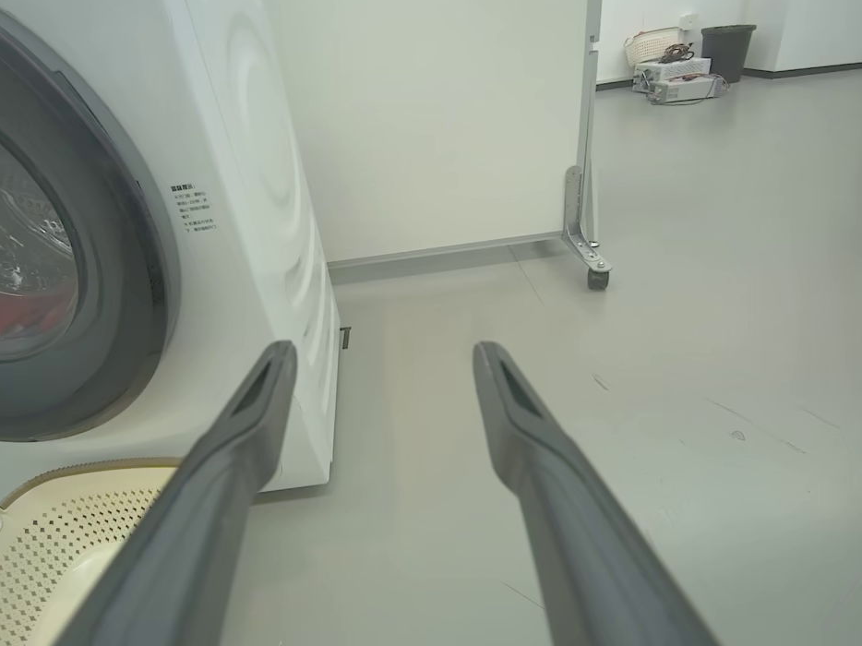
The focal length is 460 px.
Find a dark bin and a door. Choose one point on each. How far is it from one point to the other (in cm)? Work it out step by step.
Dark bin: pixel (728, 51), depth ≈ 236.9 cm
Door: pixel (137, 258), depth ≈ 42.1 cm
Offset across the image ≈ 264.2 cm
Depth offset = 236.9 - 42.1 = 194.8 cm
Straight-line distance = √(offset across the image² + depth offset²) = √(264.2² + 194.8²) = 328.3 cm
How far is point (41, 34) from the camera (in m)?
0.350
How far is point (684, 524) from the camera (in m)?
0.575
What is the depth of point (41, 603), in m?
0.580
